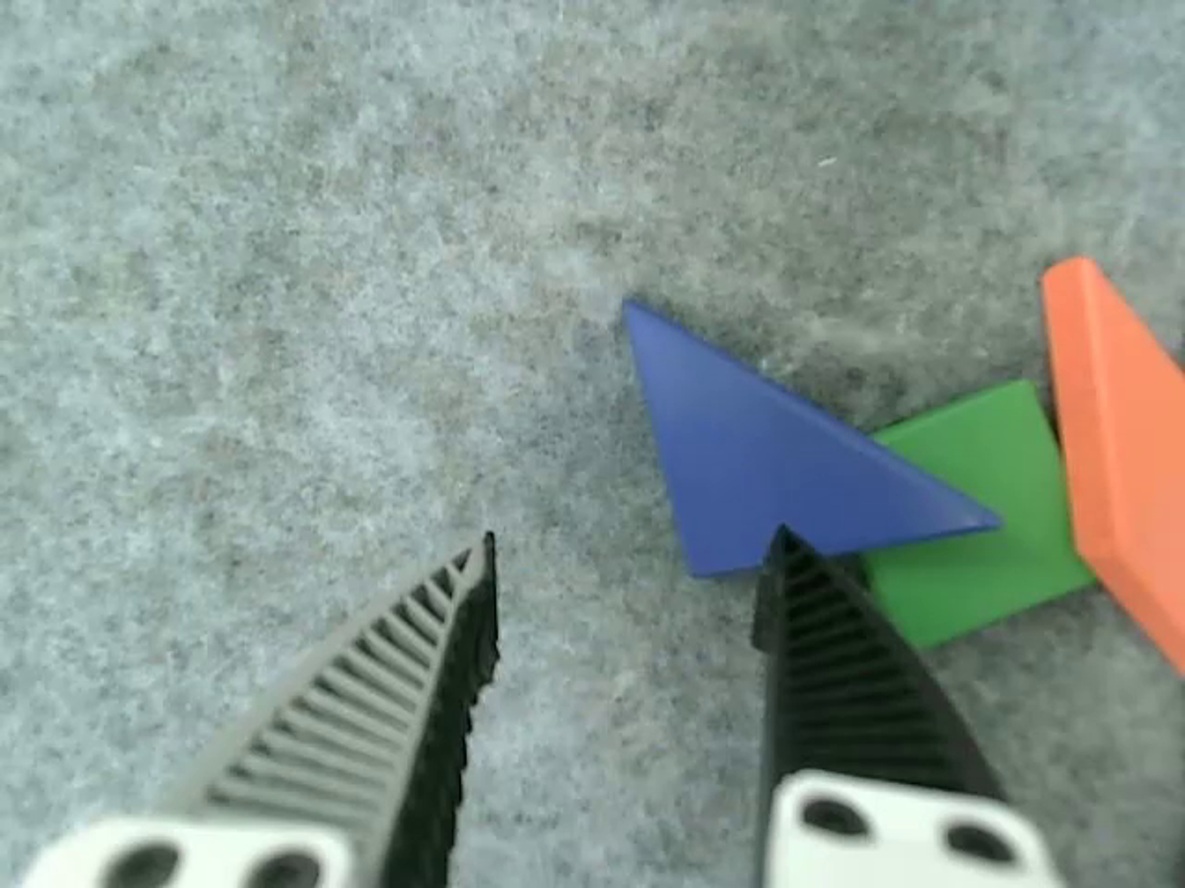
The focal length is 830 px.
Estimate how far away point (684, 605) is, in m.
0.15
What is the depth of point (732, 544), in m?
0.14
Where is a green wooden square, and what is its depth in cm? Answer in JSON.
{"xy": [1022, 485], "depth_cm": 13.6}
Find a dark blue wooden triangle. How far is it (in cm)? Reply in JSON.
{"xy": [769, 456], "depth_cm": 13.3}
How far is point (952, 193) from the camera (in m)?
0.15
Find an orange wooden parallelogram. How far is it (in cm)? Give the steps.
Pixel: (1121, 444)
Endpoints: (1106, 280), (1150, 638)
Size in the image = √((1150 − 1106)² + (638 − 280)²) = 361 px
Real size ≈ 5.9 cm
Depth = focal length × real size ÷ size in the image = 830 × 5.9 ÷ 361 = 13.6 cm
